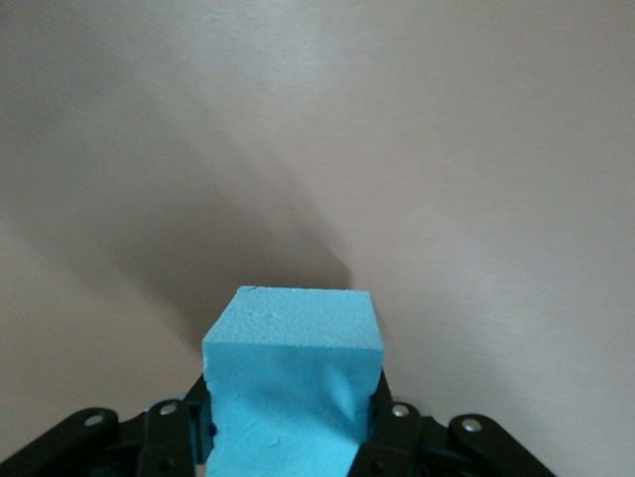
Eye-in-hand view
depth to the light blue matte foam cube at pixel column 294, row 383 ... 12 centimeters
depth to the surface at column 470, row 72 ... 17 centimeters
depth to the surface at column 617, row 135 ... 18 centimeters
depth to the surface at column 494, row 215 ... 18 centimeters
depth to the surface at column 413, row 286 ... 19 centimeters
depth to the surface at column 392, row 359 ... 20 centimeters
